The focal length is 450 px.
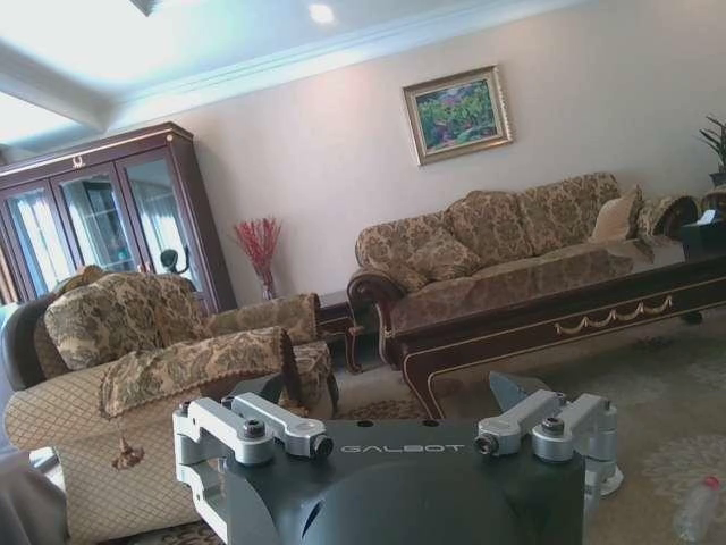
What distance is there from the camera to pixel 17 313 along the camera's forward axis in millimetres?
1427

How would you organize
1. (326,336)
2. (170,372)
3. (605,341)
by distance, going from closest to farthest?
(170,372), (605,341), (326,336)

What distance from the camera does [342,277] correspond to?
3715 millimetres

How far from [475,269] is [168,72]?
109.07 inches

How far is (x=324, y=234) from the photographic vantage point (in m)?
3.708

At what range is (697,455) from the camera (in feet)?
4.373

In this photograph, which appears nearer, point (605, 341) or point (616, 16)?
point (605, 341)

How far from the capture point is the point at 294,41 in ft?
11.248

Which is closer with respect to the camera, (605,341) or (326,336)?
(605,341)

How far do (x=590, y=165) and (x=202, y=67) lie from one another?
10.515 ft

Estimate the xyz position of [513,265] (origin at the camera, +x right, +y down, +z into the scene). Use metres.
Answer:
(1.062, -0.099, 3.189)

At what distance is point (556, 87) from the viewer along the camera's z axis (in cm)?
357.5

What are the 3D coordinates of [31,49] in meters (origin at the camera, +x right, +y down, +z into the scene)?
(-2.068, -1.423, 2.739)

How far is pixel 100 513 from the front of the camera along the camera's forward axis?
1.547 m

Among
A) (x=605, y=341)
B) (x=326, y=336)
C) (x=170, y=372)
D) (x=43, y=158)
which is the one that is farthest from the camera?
(x=43, y=158)

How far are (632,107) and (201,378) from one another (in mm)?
3854

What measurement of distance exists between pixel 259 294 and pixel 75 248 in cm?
140.2

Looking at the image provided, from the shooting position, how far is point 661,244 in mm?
2145

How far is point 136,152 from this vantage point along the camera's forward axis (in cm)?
324.5

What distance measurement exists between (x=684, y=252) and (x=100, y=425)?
2.270 metres

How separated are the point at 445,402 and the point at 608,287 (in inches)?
36.28

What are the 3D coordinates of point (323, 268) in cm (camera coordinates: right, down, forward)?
(-34.2, -8.7, 373.3)

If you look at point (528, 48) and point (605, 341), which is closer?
point (605, 341)
